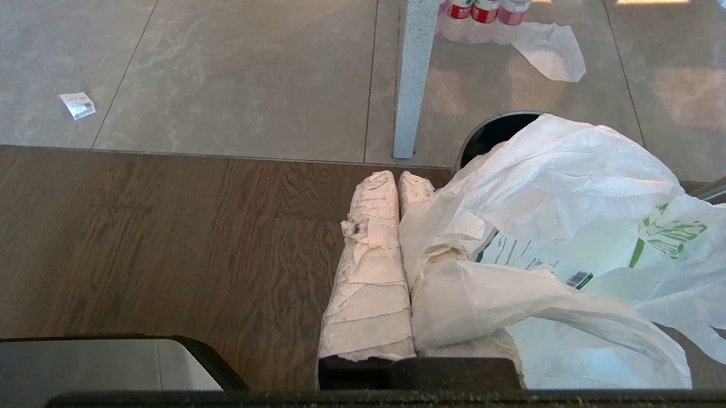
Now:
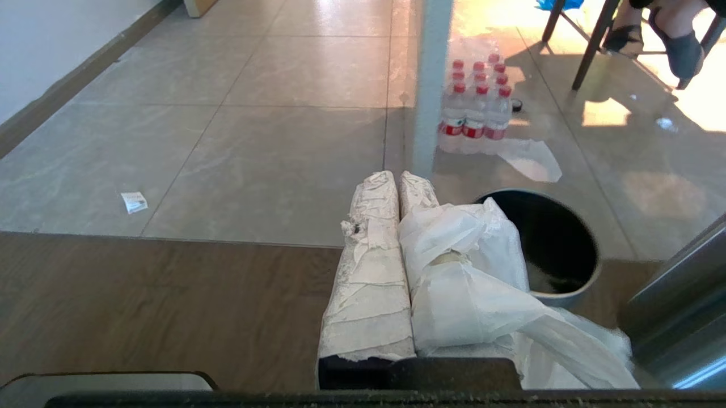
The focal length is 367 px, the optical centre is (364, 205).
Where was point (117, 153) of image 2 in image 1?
[49, 38]
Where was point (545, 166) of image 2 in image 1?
[567, 60]
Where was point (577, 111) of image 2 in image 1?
out of view
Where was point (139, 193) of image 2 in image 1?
[84, 94]
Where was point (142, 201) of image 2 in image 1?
[88, 104]
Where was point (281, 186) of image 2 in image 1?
[250, 84]
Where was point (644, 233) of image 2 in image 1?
[668, 147]
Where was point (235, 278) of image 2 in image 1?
[203, 198]
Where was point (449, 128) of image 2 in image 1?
[455, 9]
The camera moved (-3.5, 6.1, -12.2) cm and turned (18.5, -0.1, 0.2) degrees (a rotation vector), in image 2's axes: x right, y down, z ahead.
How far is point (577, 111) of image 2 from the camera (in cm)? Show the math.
Same point in image 1: out of view, so can't triangulate
Depth by eye ≈ 133.1 cm
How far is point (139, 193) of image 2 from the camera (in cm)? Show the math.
Same point in image 1: (84, 94)
Lens distortion: small
Corrected for the turn = (84, 94) rotated by (-18.5, 0.1, -0.2) degrees = (97, 217)
Shift in x = 97 − 139 = -42 px
Pixels from centre = 97 − 364 = -267 px
Depth = (focal length × move right − pixels from centre × move ahead) ÷ shift = (367 × (-3.5) − (-267) × (-12.2)) ÷ (-42) = (-1284.5 − 3257.4) ÷ (-42) = -4541.9 ÷ (-42) = 108.1 cm
